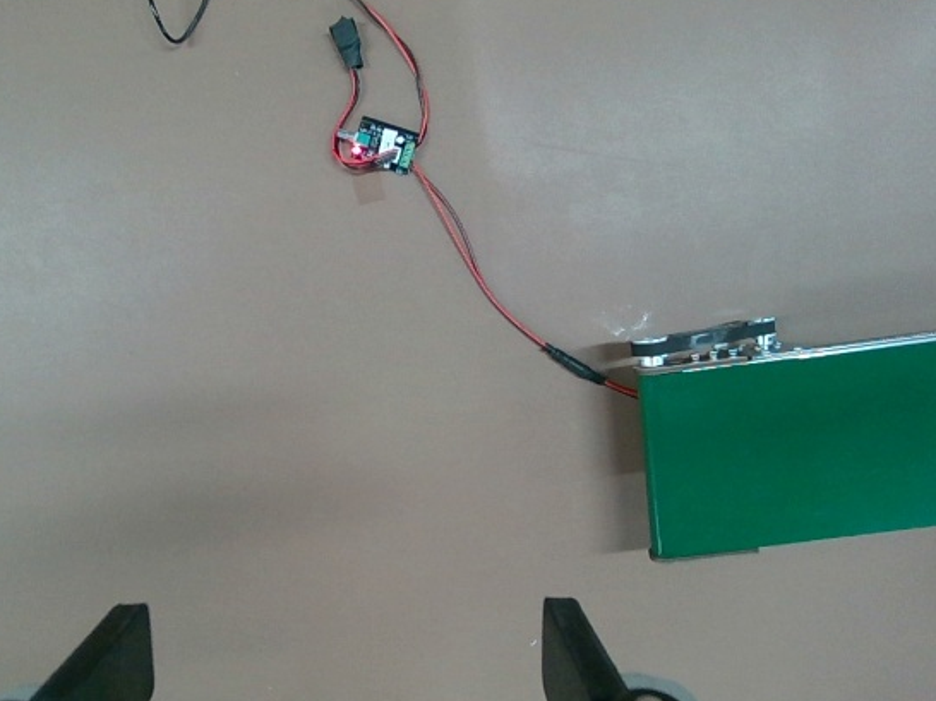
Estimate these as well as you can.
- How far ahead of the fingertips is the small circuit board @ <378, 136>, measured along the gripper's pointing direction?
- 395 mm.
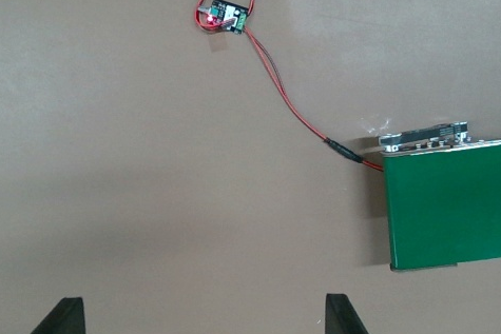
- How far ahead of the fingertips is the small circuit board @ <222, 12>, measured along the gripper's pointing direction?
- 395 mm.
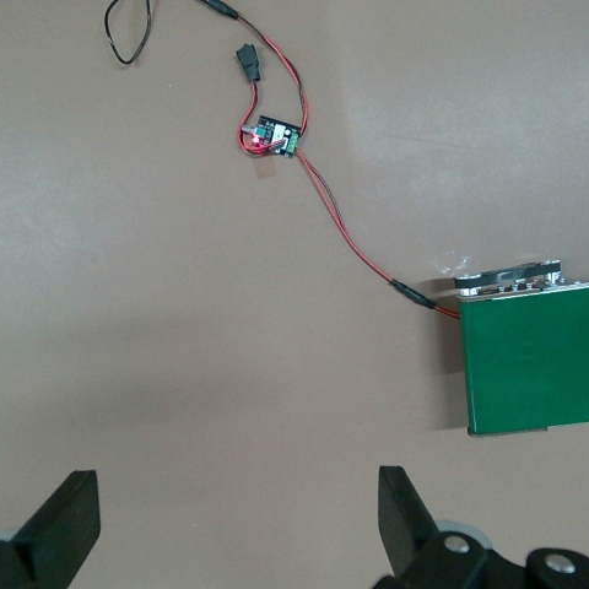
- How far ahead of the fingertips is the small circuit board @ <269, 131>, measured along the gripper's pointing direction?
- 392 mm.
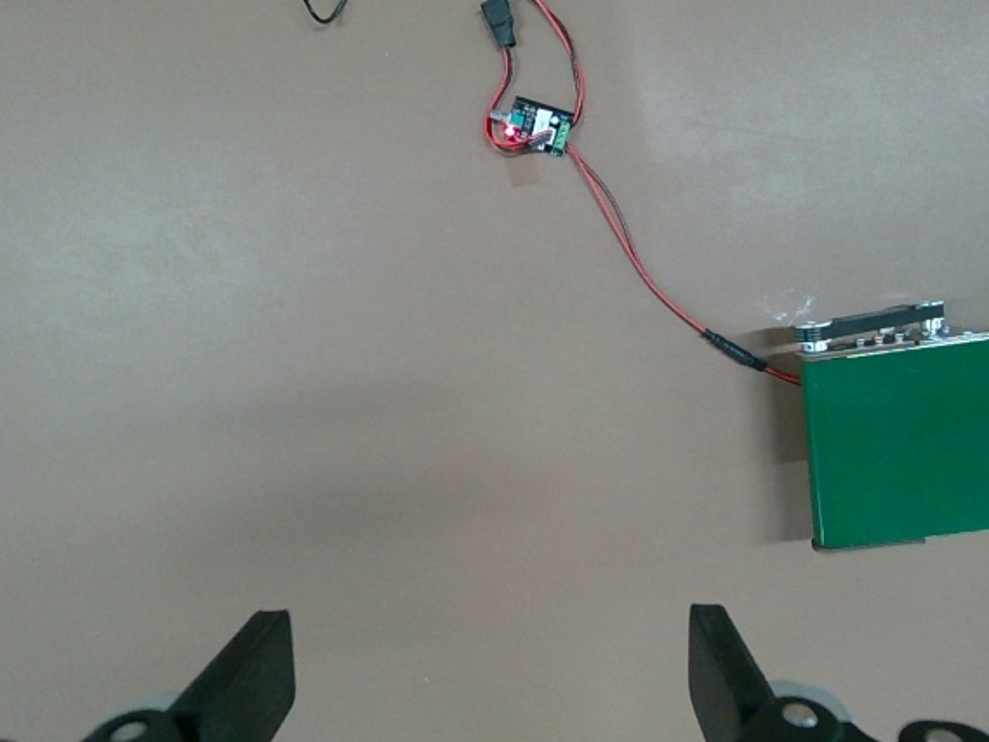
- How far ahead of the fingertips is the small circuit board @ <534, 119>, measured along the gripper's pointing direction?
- 387 mm.
